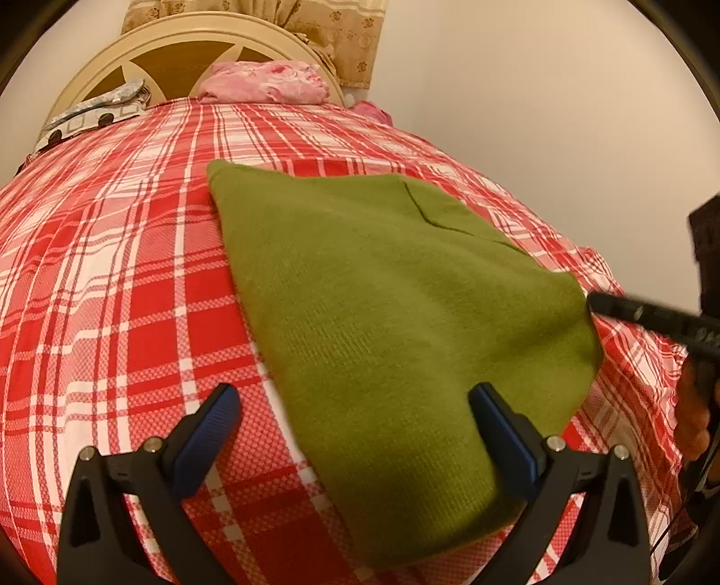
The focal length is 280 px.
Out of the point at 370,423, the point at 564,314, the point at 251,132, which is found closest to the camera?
the point at 370,423

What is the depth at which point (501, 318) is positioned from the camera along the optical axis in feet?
0.41

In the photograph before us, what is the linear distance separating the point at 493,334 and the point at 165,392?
16.3 centimetres

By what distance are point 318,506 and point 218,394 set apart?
0.06 metres

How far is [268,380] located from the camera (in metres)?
0.12

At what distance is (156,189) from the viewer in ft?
0.75

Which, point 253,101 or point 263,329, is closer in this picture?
point 263,329

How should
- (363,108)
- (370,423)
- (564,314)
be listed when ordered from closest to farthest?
(370,423)
(564,314)
(363,108)

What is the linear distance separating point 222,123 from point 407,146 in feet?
1.44

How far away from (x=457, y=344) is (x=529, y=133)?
150.3 centimetres

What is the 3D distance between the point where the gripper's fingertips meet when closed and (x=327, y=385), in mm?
40

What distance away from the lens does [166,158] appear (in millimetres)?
302

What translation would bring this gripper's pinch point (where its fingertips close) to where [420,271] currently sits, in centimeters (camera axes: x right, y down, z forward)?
(3.4, -5.3, 0.2)

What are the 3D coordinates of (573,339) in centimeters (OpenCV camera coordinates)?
(13.7, 2.0, 12.9)

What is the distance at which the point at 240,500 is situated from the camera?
0.272 feet

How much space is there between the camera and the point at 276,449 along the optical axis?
102 millimetres

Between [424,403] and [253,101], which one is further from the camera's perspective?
[253,101]

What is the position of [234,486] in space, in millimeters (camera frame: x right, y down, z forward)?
(-48, 73, 86)

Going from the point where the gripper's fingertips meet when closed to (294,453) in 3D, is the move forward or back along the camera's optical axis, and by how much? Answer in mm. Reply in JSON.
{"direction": "back", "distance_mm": 28}

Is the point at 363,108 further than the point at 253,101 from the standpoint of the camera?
Yes

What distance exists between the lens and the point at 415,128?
1.66 m

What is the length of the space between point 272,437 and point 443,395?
0.238 ft

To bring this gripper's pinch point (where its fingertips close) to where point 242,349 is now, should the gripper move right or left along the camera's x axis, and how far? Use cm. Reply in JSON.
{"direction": "left", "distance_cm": 5.7}

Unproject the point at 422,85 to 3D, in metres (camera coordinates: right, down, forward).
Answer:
(0.498, -1.575, 1.426)

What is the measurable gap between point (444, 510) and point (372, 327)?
6.9 cm

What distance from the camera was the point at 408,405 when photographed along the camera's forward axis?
0.08 meters

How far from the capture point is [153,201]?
21.0 centimetres
